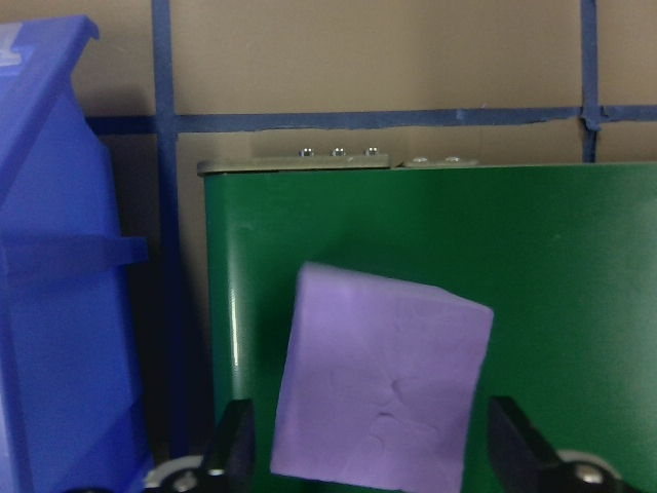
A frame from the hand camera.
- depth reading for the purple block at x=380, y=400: 0.157 metres
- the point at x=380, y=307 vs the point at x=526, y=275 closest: The point at x=380, y=307
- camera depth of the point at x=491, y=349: 0.202 metres
